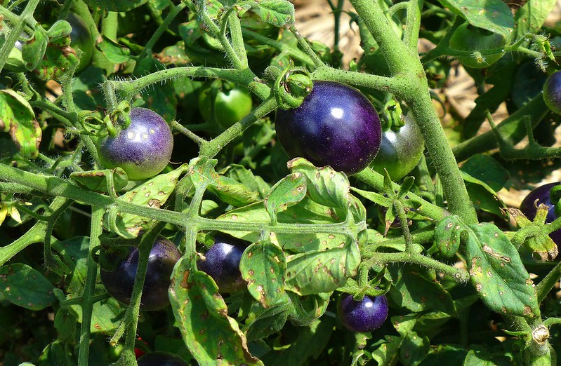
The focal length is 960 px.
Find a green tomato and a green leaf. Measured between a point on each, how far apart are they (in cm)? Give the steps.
Green tomato: at (399, 150), depth ≈ 45.4 cm
Green leaf: at (499, 272), depth ≈ 38.6 cm
Difference across the image ≈ 6.1 cm
Depth difference = 45.4 − 38.6 = 6.8 cm
Straight-line distance = √(difference across the image² + depth difference²) = √(6.1² + 6.8²) = 9.1 cm
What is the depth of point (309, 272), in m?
0.365
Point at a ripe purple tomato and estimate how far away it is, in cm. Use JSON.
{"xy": [332, 127], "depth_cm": 39.4}
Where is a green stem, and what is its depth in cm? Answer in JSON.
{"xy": [89, 286], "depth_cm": 40.0}
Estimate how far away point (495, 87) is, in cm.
57.4
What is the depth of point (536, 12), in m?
0.509
